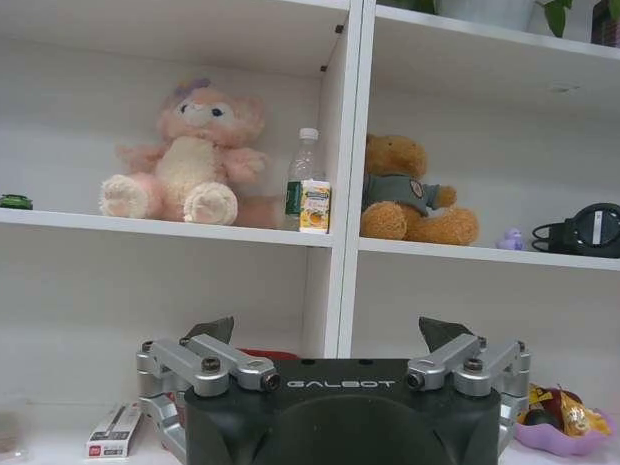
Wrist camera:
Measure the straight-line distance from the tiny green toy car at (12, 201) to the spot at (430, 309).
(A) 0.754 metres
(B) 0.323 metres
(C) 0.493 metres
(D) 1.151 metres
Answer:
A
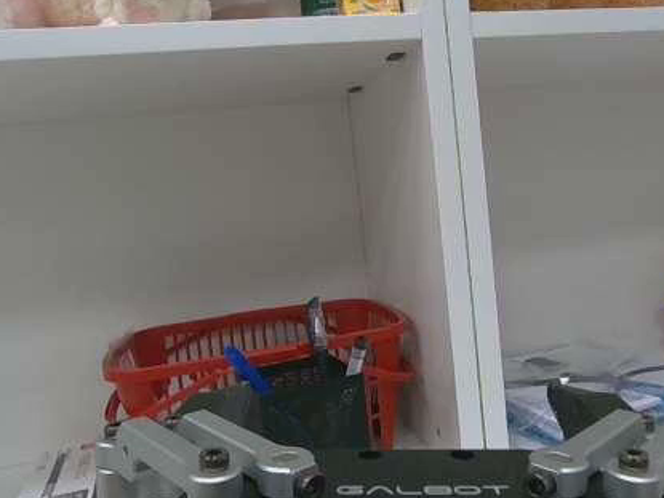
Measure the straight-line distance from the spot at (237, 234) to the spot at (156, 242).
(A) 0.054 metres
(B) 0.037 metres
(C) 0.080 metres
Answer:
C
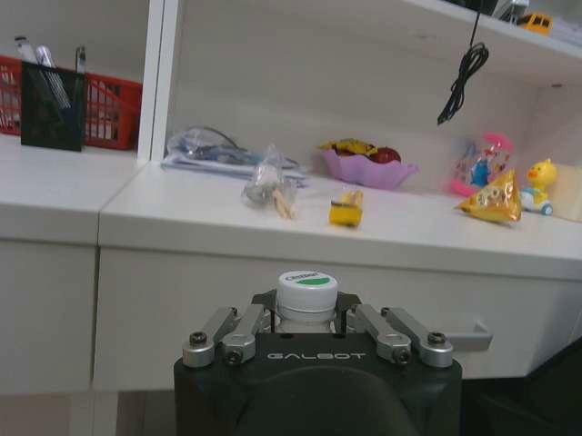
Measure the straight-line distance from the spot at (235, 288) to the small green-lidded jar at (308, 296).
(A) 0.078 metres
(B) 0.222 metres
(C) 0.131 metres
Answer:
C
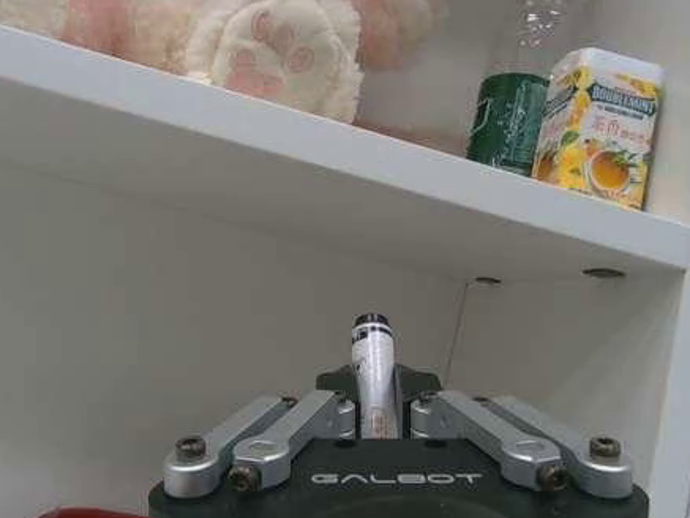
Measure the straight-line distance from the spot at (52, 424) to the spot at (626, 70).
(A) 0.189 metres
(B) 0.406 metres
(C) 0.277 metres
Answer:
B
